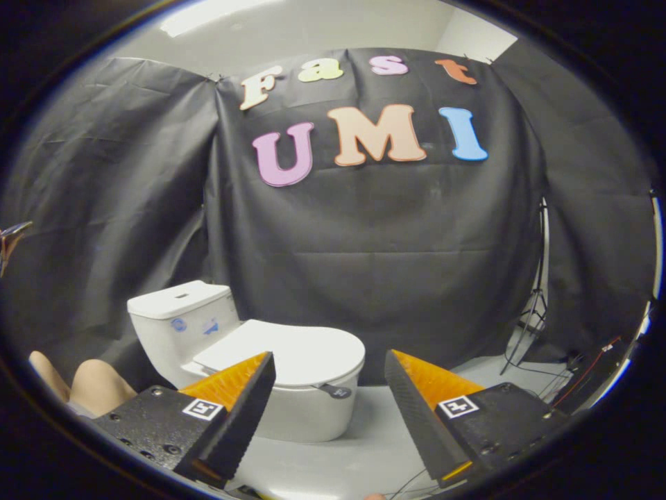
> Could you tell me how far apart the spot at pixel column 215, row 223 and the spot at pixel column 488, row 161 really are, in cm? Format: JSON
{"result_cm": 85.3}
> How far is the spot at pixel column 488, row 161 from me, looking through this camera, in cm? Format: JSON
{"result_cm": 48.6}
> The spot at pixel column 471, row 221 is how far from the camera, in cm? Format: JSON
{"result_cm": 52.5}
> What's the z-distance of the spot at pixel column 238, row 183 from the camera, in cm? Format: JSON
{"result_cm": 66.5}
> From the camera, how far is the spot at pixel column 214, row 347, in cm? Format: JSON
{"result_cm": 38.1}
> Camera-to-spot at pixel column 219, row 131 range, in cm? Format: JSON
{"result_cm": 65.7}
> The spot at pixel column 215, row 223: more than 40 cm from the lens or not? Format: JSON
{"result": true}
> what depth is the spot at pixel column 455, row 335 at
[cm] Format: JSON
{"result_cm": 57.7}
